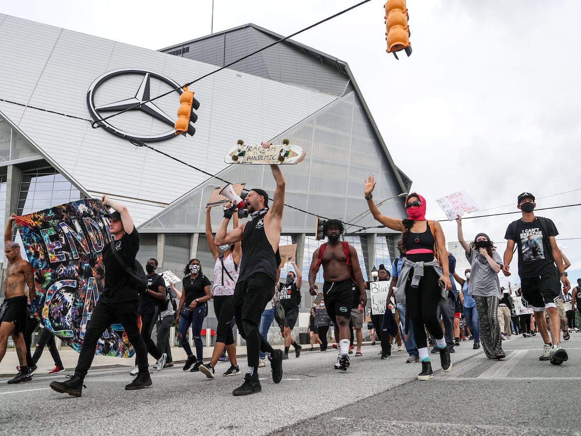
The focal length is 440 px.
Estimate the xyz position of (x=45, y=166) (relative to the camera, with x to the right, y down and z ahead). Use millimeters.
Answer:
(-17422, -3637, 30843)

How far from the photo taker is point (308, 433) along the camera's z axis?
210 cm

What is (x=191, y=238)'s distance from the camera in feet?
94.2

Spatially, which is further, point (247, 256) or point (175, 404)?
point (247, 256)

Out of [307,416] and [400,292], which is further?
[400,292]

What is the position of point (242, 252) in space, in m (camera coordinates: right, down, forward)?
(-0.47, 0.34, 4.30)

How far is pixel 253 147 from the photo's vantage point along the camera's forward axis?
4.20 m

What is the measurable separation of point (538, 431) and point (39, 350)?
6.59 meters

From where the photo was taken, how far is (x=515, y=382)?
371cm

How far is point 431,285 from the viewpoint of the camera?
4683 millimetres

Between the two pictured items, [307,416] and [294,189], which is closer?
[307,416]

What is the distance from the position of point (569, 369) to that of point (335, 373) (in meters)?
2.40

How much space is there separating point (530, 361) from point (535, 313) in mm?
592

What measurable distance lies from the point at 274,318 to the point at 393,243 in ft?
109

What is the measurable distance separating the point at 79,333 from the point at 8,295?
1.16m

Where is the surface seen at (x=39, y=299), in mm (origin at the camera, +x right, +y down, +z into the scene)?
(-3178, 1034, 5498)

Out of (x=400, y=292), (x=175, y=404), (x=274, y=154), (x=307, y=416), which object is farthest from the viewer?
(x=400, y=292)

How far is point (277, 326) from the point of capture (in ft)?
87.4

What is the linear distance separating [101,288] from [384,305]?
6418mm

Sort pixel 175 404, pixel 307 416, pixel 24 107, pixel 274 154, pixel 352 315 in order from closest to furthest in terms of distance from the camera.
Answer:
pixel 307 416
pixel 175 404
pixel 274 154
pixel 352 315
pixel 24 107

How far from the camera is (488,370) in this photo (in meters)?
4.75

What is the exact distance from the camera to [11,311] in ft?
17.8

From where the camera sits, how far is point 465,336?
18224 millimetres
